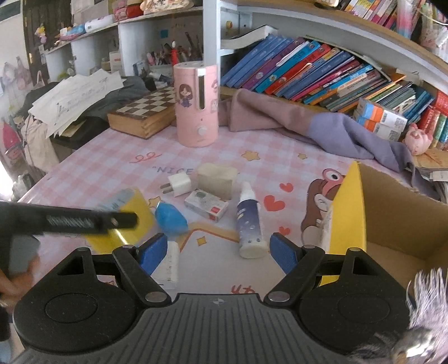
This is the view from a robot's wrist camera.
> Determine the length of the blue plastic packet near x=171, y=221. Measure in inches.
1.9 in
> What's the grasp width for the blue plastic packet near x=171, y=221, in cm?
3.1 cm
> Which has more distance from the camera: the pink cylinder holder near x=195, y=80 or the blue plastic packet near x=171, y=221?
the pink cylinder holder
